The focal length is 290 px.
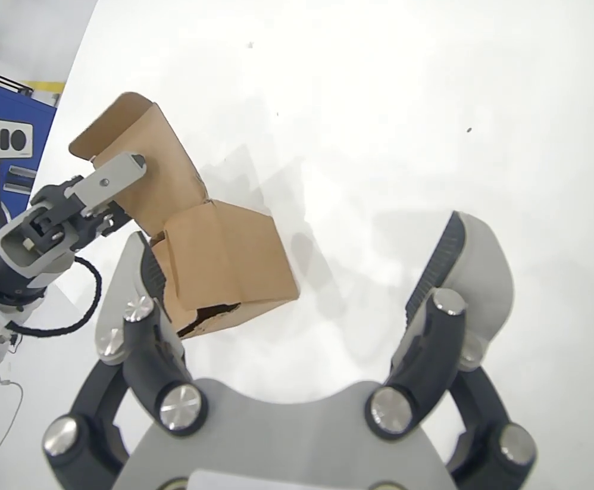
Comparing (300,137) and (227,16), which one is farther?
(227,16)

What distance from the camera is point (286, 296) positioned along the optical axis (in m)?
0.233

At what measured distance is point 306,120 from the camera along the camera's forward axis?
10.27 inches

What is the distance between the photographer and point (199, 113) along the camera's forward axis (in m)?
0.330

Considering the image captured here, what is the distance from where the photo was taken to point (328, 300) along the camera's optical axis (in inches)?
9.49

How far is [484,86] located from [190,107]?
1.022ft

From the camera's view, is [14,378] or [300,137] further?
[14,378]

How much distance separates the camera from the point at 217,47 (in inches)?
12.81

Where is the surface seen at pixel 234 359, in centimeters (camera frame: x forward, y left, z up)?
(28.0, 5.6, -10.8)

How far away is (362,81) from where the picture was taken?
238 mm

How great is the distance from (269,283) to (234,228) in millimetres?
48

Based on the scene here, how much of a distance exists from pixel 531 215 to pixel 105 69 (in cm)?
64.3

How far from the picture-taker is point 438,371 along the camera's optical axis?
6.6 centimetres

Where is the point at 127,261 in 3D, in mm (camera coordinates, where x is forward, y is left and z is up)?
(95, 57, -5)

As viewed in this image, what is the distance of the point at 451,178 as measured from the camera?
204 millimetres

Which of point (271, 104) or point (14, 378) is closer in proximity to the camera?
point (271, 104)

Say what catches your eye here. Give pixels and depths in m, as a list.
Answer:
- carton (226, 259): 0.186 m

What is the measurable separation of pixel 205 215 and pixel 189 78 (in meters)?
0.262
